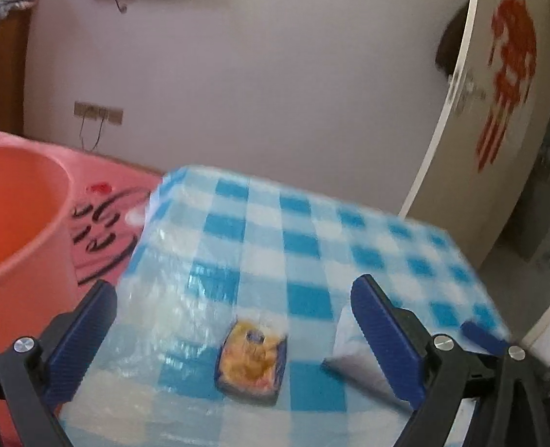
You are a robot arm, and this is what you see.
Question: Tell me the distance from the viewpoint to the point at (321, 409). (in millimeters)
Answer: approx. 231 mm

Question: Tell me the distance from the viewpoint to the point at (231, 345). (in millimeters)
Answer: approx. 250 mm

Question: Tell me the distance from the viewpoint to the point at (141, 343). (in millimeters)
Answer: approx. 230 mm

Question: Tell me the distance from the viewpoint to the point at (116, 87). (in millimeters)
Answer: approx. 1340 mm

